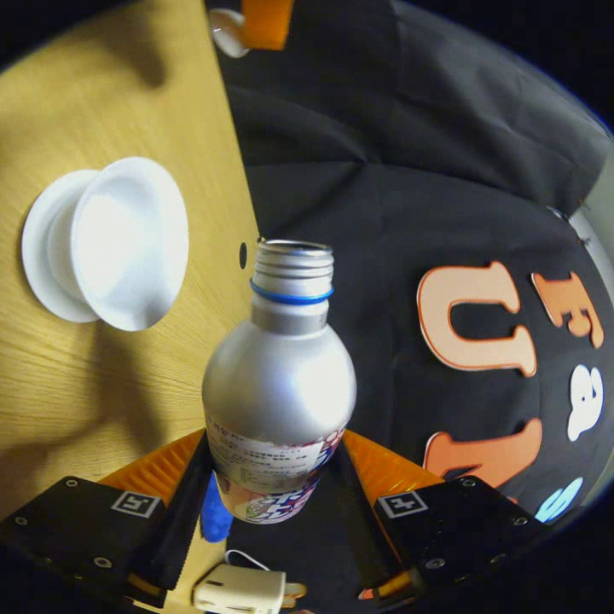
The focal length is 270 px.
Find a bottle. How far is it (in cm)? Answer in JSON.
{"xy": [279, 385], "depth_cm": 8.0}
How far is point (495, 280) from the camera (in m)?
0.48
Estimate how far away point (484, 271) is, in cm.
49.2
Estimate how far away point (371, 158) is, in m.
0.61
